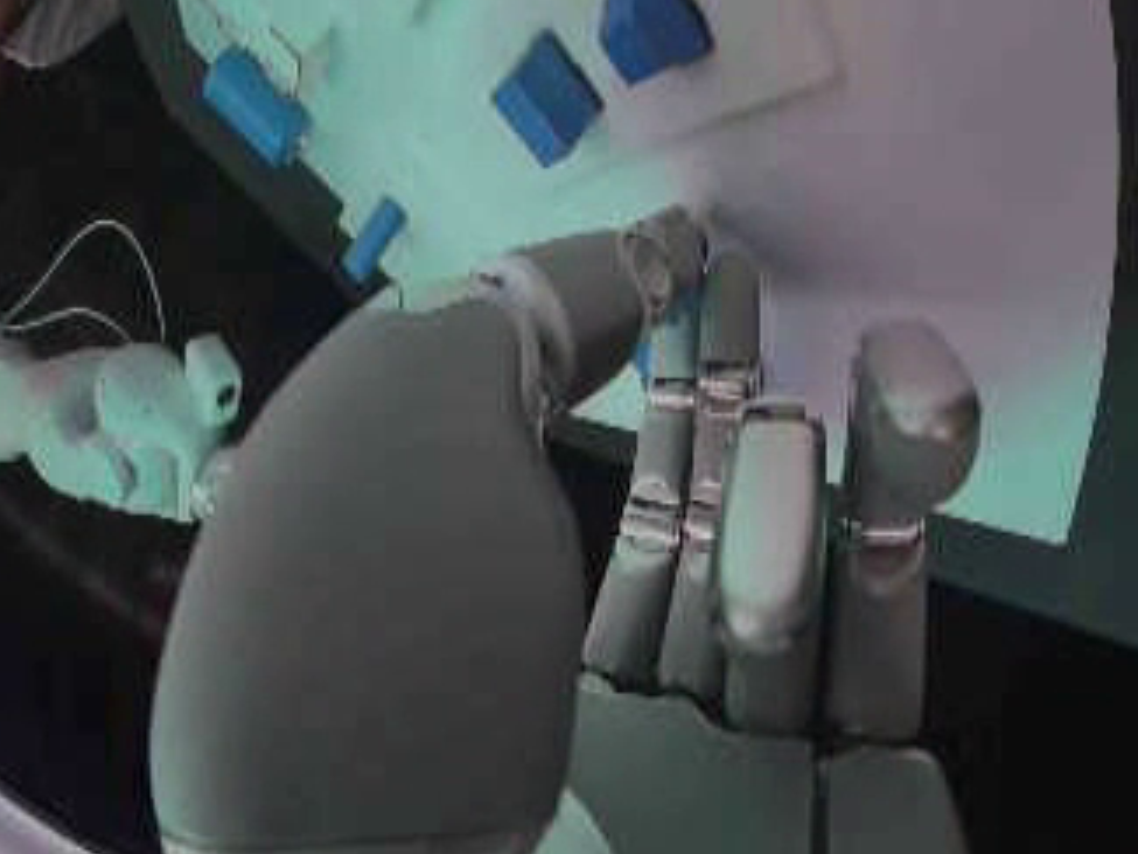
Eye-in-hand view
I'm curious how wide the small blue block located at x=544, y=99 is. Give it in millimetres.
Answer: 20 mm
